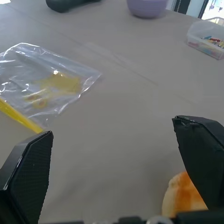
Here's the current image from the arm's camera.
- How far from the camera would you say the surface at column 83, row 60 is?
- Its depth is about 328 mm.
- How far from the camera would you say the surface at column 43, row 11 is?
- Its depth is about 492 mm.
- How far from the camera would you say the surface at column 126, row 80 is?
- Its depth is about 306 mm.
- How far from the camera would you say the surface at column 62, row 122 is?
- Its depth is about 222 mm.
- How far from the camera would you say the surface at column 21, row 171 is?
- Its depth is about 63 mm.
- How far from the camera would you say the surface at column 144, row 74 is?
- Its depth is about 326 mm.
